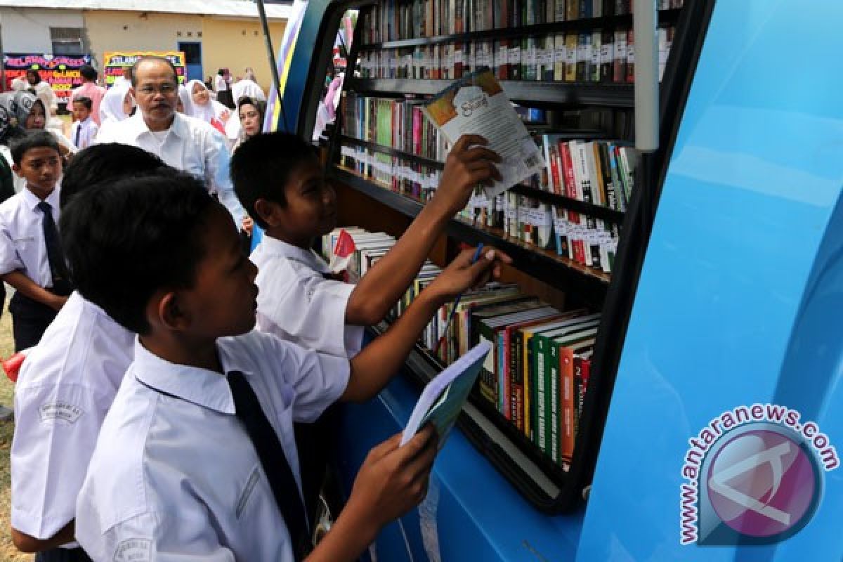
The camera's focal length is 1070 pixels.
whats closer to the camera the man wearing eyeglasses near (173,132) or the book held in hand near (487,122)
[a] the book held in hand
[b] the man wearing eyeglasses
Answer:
[a]
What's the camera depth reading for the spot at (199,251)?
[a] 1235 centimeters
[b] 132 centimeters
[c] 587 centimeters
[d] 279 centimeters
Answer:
[b]
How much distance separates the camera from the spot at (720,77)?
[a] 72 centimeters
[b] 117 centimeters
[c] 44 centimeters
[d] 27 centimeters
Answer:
[b]
